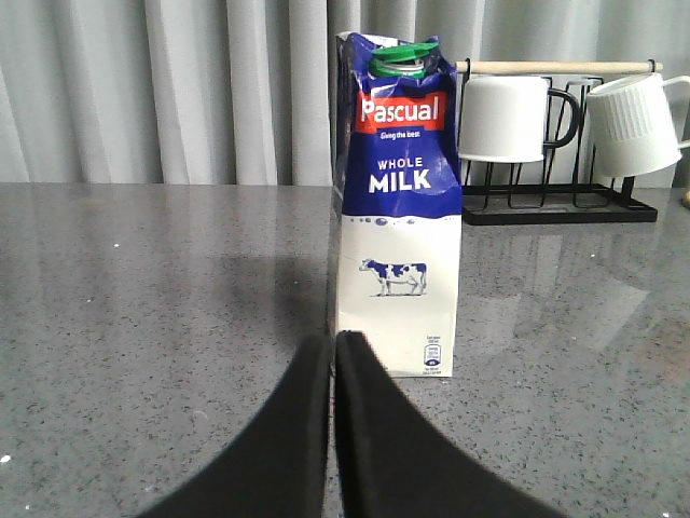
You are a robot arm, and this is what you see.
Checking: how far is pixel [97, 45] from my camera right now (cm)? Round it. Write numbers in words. Seventy centimetres.
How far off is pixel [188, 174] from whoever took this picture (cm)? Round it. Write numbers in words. Seventy-five centimetres.
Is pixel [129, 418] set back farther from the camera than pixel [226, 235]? No.
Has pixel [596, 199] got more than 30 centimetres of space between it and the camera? Yes.
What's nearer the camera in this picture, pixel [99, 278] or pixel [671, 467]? Pixel [671, 467].
